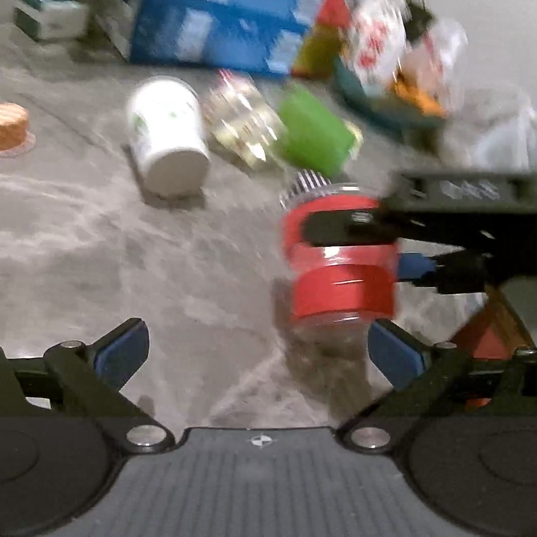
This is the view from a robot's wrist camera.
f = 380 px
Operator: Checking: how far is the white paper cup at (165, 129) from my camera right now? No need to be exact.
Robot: 27 cm.
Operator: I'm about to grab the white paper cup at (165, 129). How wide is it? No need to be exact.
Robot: 6 cm.
